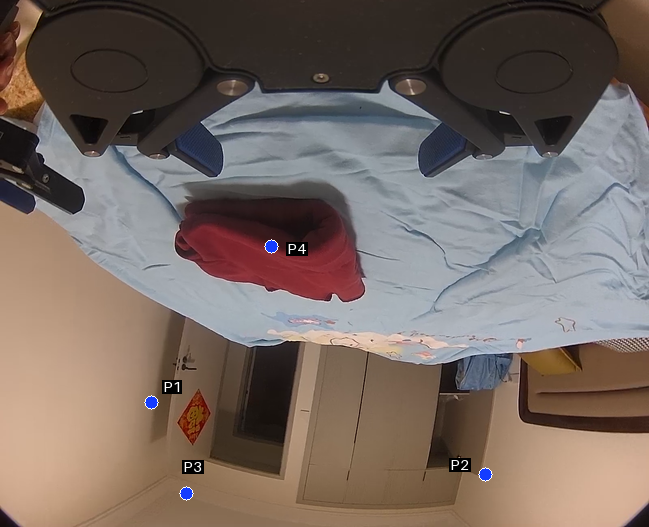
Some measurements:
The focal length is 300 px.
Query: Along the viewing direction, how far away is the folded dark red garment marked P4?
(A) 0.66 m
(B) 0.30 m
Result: (B)
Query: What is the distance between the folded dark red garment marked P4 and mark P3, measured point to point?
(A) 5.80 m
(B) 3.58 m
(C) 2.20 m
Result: (B)
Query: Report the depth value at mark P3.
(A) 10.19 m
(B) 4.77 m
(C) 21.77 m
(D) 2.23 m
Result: (D)
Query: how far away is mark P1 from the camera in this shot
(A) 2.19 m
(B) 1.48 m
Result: (A)
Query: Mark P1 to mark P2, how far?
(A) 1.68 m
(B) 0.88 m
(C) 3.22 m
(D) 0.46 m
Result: (C)
